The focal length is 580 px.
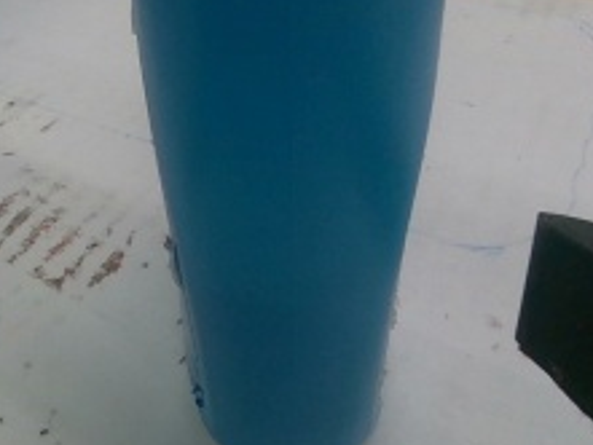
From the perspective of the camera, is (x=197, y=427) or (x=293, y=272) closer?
(x=293, y=272)

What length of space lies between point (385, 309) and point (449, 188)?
0.406ft

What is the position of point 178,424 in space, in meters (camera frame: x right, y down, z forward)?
(-0.035, 0.059, 0.169)

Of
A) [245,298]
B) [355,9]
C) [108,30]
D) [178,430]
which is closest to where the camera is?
[355,9]

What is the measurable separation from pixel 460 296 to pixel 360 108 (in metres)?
0.128

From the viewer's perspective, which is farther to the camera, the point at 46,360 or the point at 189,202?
the point at 46,360

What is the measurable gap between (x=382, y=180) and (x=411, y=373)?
9.6cm

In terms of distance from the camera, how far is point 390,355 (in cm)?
18.8

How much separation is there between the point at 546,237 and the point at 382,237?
28 mm

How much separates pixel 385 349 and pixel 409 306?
0.062m

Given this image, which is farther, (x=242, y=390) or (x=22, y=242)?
(x=22, y=242)

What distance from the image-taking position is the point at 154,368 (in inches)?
7.15

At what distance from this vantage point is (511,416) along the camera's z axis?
175 mm

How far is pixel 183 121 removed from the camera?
0.316ft

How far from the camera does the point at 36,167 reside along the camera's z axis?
0.831 ft

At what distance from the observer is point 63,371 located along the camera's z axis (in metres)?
0.180

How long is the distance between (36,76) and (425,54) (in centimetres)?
27.9

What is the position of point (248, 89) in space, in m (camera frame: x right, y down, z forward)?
(-0.008, -0.020, 0.089)

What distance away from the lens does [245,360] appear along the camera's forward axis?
0.130 metres

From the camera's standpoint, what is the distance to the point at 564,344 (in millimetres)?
97

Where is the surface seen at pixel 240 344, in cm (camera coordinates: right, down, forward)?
(-1.3, 2.6, 12.7)

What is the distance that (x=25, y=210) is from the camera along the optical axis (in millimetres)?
233

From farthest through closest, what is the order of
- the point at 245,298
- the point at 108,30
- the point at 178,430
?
1. the point at 108,30
2. the point at 178,430
3. the point at 245,298
